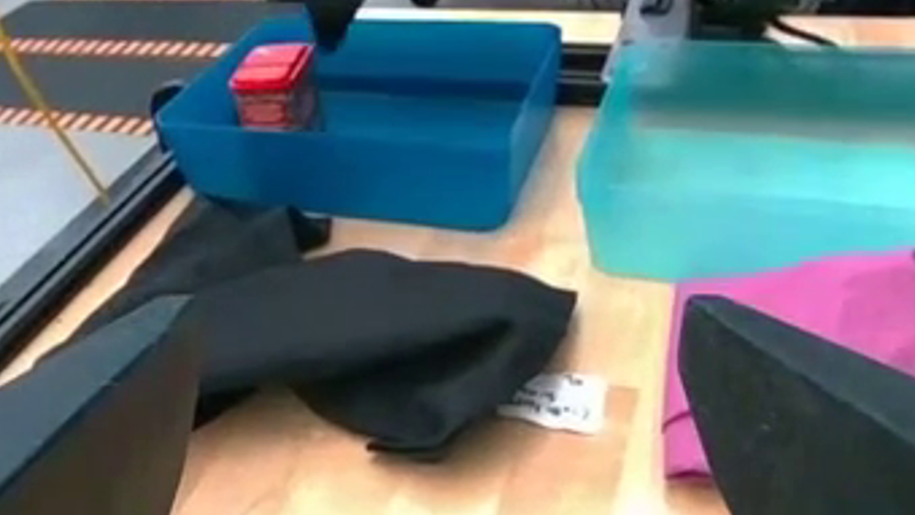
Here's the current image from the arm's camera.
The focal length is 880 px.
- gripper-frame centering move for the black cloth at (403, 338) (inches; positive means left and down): (-0.5, 5.9)
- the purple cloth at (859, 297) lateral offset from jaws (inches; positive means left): -8.3
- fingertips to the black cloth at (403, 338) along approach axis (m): 0.269
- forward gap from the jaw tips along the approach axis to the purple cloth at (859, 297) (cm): 24.9
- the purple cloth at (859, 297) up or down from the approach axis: down
